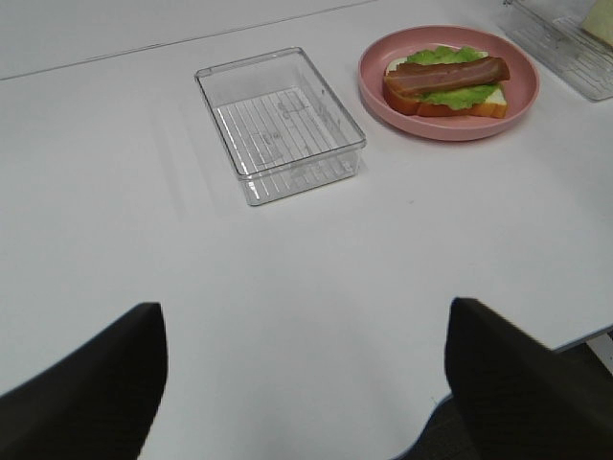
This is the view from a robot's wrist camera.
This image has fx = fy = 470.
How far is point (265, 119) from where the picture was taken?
Roughly 56.5 centimetres.

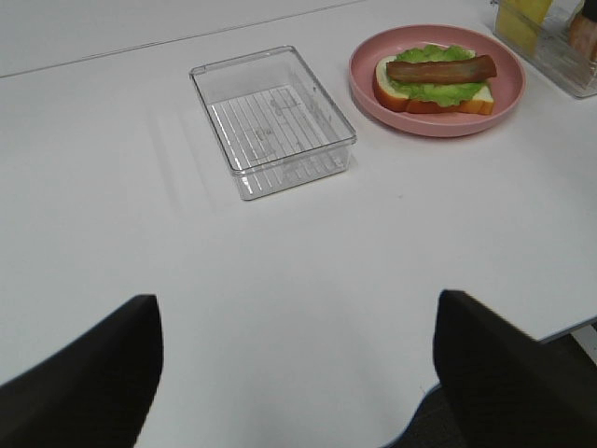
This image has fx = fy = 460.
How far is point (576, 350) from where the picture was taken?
Roughly 39.8 centimetres.

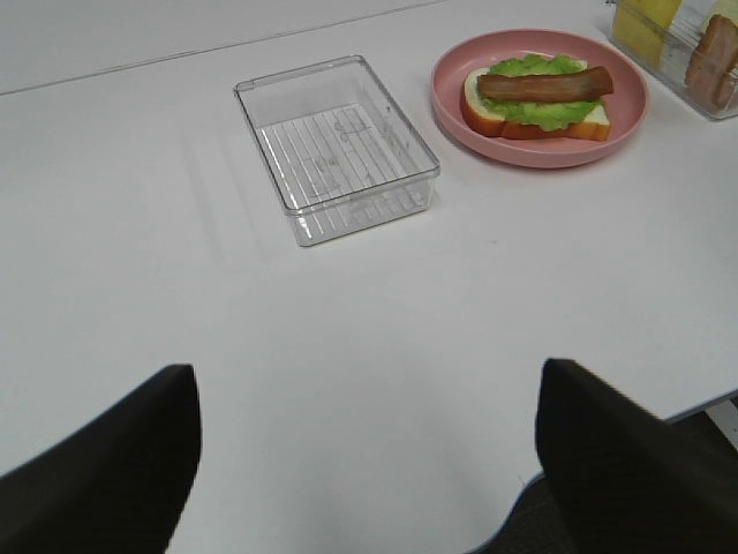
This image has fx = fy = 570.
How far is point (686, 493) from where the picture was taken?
Roughly 7.1 centimetres.

